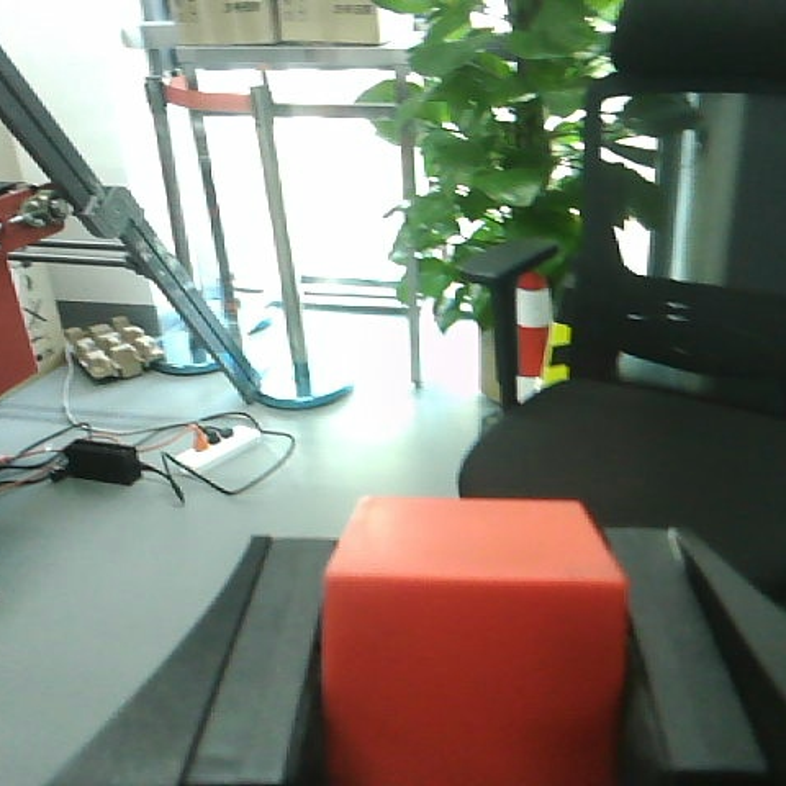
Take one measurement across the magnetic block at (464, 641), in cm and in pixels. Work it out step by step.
Real size ≈ 3.1 cm
Edge pixels: (323, 641), (626, 641)
Apparent size = 626 - 323 = 303 px
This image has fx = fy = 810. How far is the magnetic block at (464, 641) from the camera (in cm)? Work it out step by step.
Distance from the camera = focal length · real size / apparent size = 810 · 3.1 / 303 = 8.3 cm
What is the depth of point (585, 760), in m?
0.09
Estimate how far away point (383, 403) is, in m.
2.26
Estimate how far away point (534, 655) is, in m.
0.08
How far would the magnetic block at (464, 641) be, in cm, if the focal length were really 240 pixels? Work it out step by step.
Distance from the camera = focal length · real size / apparent size = 240 · 3.1 / 303 = 2.5 cm
